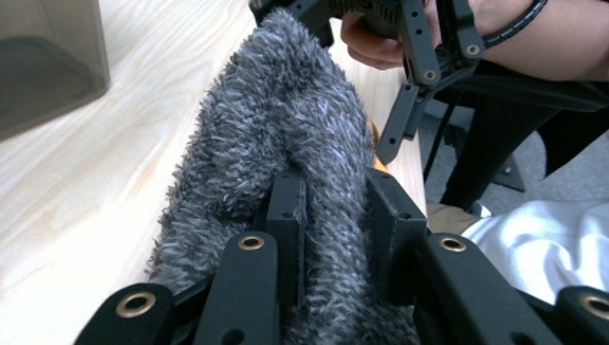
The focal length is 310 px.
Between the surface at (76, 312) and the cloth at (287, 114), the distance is 16 cm.
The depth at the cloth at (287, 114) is 9 cm.
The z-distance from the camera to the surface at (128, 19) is 36 cm.
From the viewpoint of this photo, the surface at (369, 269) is 8 cm away.
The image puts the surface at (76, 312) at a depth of 16 cm.
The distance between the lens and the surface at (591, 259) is 27 cm.
